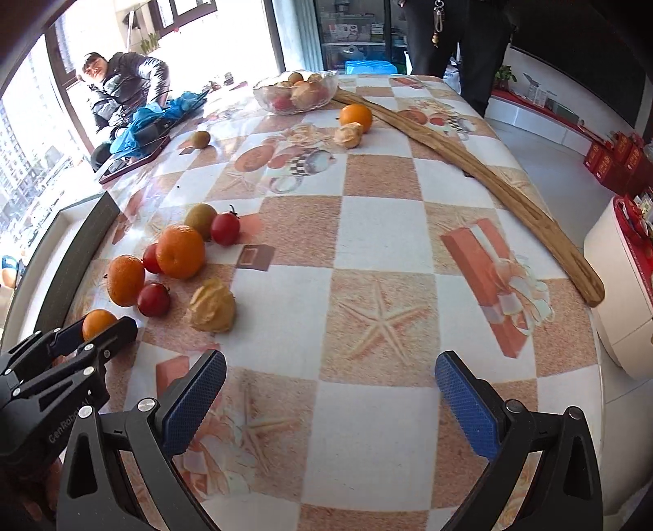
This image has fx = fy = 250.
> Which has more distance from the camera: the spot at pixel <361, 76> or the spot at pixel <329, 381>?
spot at pixel <361, 76>
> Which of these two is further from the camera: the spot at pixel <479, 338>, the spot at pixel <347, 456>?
spot at pixel <479, 338>
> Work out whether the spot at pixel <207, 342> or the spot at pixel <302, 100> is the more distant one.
spot at pixel <302, 100>
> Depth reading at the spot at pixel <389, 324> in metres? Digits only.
0.130
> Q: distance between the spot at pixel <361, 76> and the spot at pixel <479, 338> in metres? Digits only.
0.523
